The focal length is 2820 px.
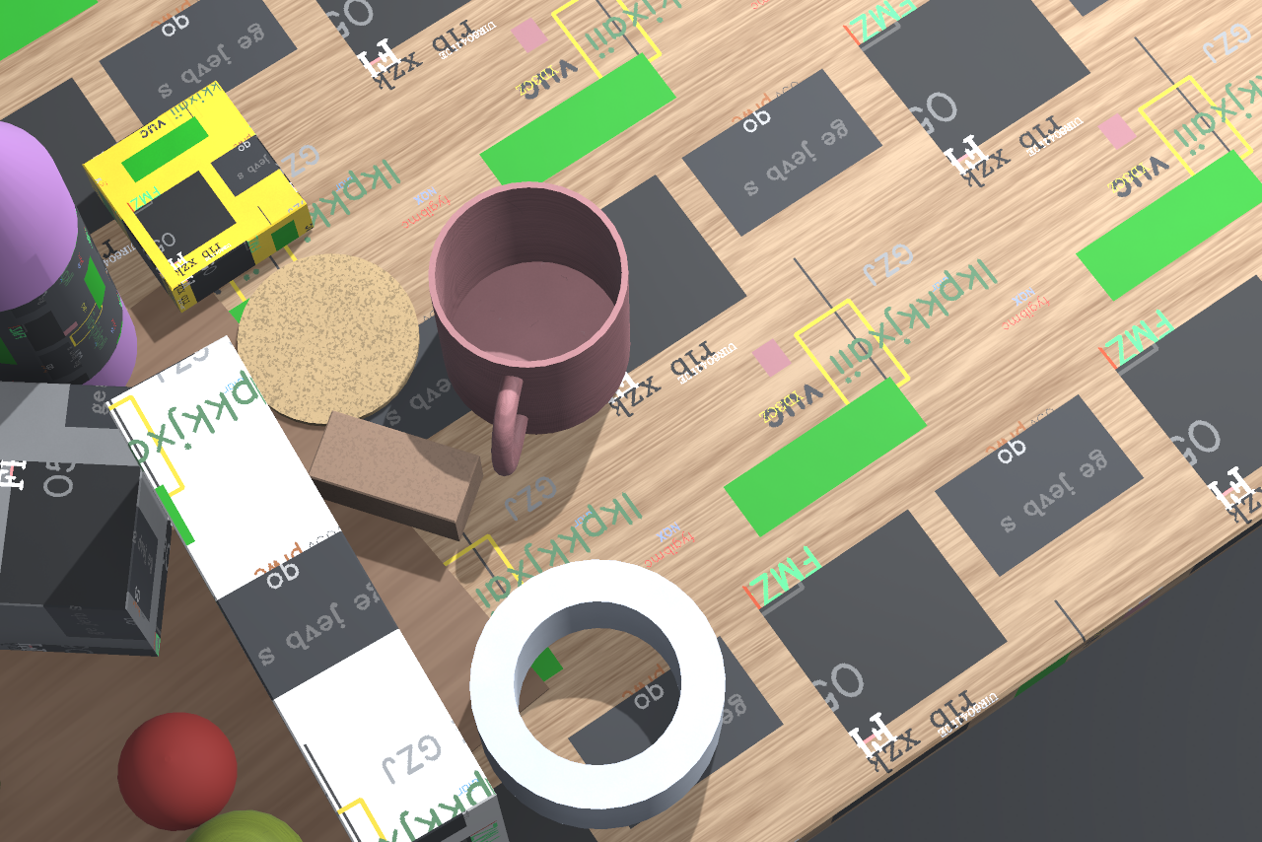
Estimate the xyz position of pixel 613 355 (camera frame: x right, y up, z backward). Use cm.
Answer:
(-0.8, 3.1, -132.3)

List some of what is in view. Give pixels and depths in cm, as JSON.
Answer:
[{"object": "ball", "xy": [176, 771], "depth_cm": 125.8}]

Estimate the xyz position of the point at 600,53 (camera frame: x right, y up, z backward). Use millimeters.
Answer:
(-15, 187, -1432)

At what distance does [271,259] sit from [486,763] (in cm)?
27.7

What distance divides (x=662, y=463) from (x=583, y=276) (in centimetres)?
10.3

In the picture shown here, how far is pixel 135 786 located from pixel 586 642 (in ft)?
0.723

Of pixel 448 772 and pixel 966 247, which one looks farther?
pixel 966 247

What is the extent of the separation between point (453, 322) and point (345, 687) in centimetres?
29.1

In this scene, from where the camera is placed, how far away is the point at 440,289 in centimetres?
132.0

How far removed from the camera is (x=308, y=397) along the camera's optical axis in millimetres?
1367

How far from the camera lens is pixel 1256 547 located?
90.13 inches

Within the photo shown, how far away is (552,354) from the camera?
4.511 feet

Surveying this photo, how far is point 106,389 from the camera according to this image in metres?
1.283

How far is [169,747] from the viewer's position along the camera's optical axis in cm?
126.1

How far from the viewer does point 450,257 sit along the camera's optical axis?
4.344 ft

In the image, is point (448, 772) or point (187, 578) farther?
point (187, 578)

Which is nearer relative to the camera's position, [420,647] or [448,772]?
[448,772]

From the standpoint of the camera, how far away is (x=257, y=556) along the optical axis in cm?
115.5
